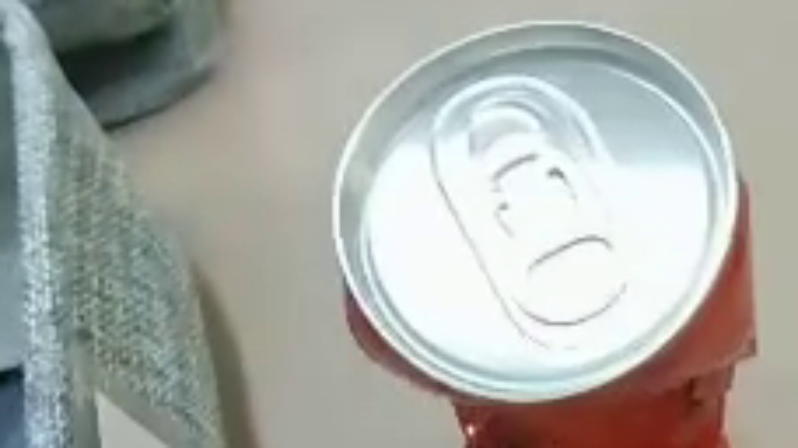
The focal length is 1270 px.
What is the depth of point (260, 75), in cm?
35.7
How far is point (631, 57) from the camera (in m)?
0.163
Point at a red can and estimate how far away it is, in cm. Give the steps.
Pixel: (540, 197)
Edge pixels: (346, 318), (751, 295)
Span in pixels = √((751 − 346)² + (318 − 295)²) = 406 px
Actual span ≈ 5.1 cm
Distance = focal length × actual span / span in pixels = 1270 × 5.1 / 406 = 16.0 cm
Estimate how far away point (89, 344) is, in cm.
20.7
